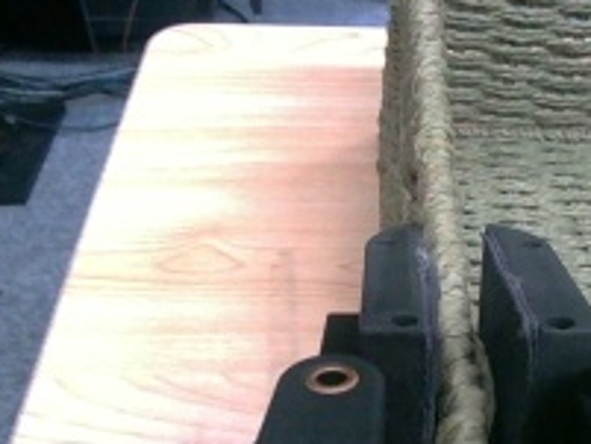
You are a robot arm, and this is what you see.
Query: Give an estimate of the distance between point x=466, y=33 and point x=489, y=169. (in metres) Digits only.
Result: 0.058
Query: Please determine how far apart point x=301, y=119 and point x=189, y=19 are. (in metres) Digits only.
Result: 1.242
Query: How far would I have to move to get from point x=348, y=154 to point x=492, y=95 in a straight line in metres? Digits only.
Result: 0.071
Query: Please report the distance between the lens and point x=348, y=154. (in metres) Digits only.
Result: 0.302
